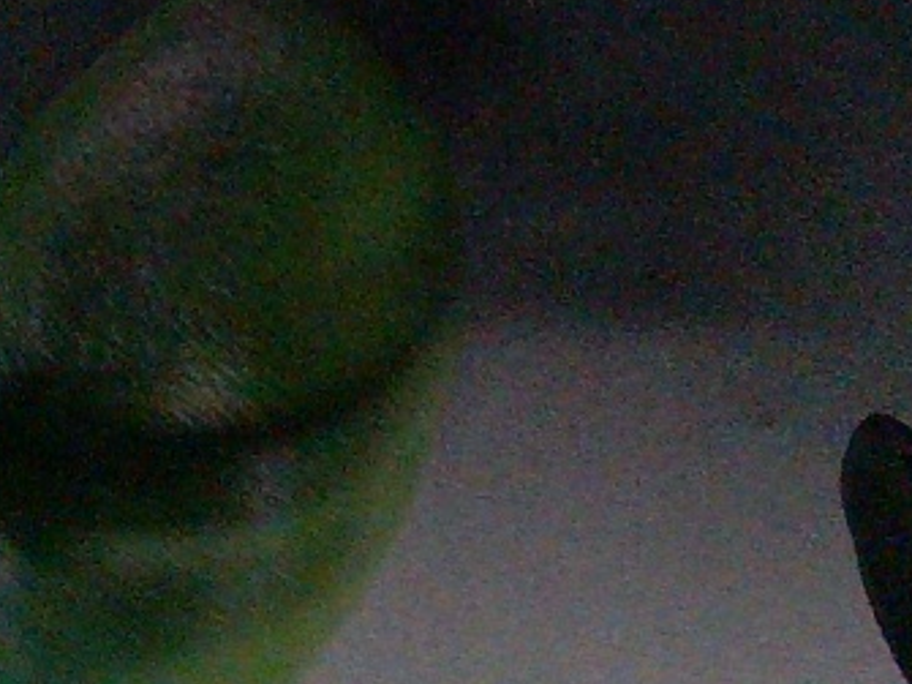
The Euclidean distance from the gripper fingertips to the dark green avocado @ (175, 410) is 2.0 cm.
